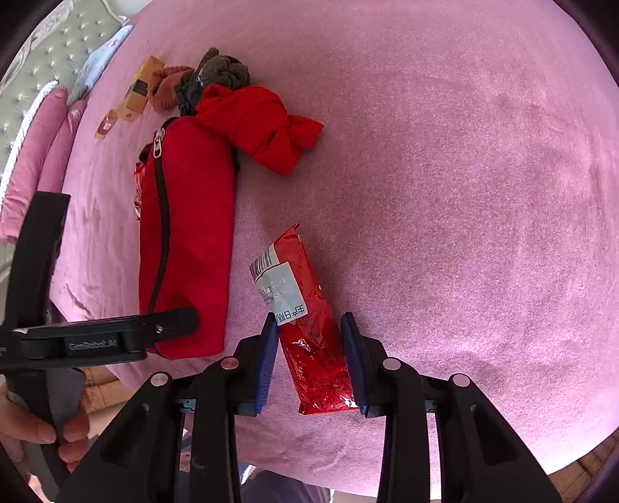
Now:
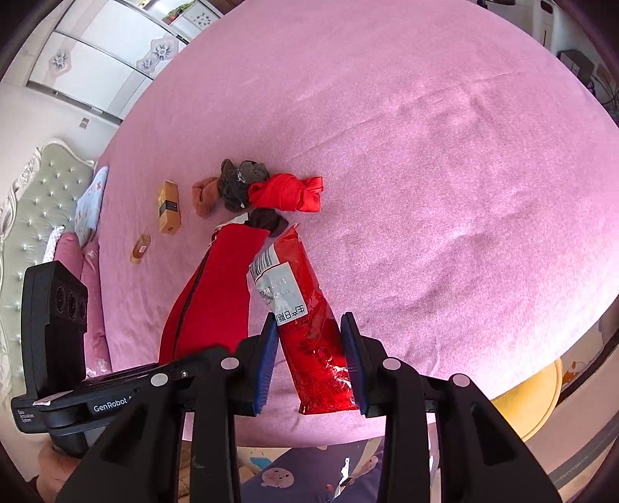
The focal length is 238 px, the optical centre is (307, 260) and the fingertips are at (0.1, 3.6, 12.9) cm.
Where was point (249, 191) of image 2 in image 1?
[200, 98]
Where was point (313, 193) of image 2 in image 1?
[295, 141]
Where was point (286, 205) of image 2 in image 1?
[243, 138]
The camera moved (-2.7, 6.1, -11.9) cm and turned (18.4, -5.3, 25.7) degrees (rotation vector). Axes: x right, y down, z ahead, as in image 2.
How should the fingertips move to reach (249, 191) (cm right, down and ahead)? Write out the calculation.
Match in image 1: (200, 98)
Lens distortion: too large to triangulate
Estimated depth ≈ 28.7 cm
Right of the camera ≈ -7.4 cm
Down from the camera ≈ -8.7 cm
From the fingertips = (right, down, depth) - fingertips = (-7.4, -8.7, 28.7) - (0.1, 3.6, 12.9) = (-7.5, -12.3, 15.8) cm
Between the fingers? no
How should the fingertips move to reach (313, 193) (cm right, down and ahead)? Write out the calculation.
Match in image 1: (295, 141)
Lens distortion: small
Without the rotation = (295, 141) rotated by (-18.4, 5.3, -25.7) degrees = (287, 234)
Parallax in y = 234 - 193 = 41 px
Pixels from centre = 234 - 260 = -26 px
Depth = (focal length · move down - pixels from centre · move ahead) / parallax = (238 · 6.1 - (-26) · (-11.9)) / 41 = (1451.8 - 309.4) / 41 = 1142.4 / 41 = 27.9 cm
Right of the camera ≈ 0.7 cm
Down from the camera ≈ -8.0 cm
From the fingertips = (right, down, depth) - fingertips = (0.7, -8.0, 27.9) - (0.1, 3.6, 12.9) = (0.6, -11.6, 15.0) cm
Between the fingers? no
